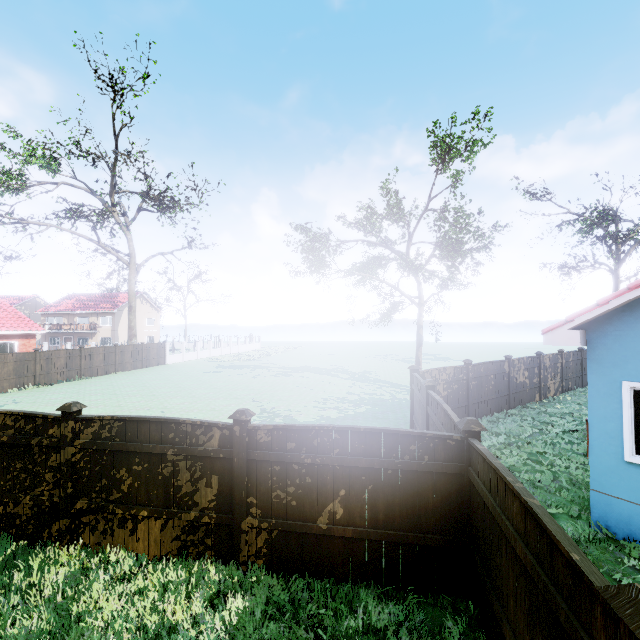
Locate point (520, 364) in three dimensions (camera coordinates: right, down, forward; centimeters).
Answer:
(960, 213, 1532)

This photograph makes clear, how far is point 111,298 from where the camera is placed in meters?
50.4

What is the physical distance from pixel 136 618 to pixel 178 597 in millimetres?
508

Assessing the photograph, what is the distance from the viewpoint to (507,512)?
124 inches

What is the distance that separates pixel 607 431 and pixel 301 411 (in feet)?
36.2

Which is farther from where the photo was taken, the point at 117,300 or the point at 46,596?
the point at 117,300

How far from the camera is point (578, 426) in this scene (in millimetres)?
12320

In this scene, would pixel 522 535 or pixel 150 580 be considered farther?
pixel 150 580

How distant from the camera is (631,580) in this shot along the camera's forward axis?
15.7 feet

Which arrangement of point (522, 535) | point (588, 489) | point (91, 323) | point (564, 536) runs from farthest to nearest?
1. point (91, 323)
2. point (588, 489)
3. point (522, 535)
4. point (564, 536)

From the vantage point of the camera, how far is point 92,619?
4.18m

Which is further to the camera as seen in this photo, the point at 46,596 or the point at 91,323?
the point at 91,323

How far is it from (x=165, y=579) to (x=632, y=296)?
870cm

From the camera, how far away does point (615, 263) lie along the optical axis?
25203mm

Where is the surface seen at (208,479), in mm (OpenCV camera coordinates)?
(-1772, 2535, 5086)

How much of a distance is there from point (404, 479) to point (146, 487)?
4.15 meters

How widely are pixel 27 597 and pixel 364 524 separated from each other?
4.80 metres

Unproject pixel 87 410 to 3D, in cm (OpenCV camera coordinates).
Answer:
(-1099, 428, 1512)

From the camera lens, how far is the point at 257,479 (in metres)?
4.95

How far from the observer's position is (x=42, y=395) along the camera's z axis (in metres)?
18.6

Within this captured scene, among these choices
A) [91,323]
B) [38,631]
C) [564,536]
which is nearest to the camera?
[564,536]

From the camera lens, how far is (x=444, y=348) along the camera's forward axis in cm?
6200

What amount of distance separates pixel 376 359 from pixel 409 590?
37.2 meters
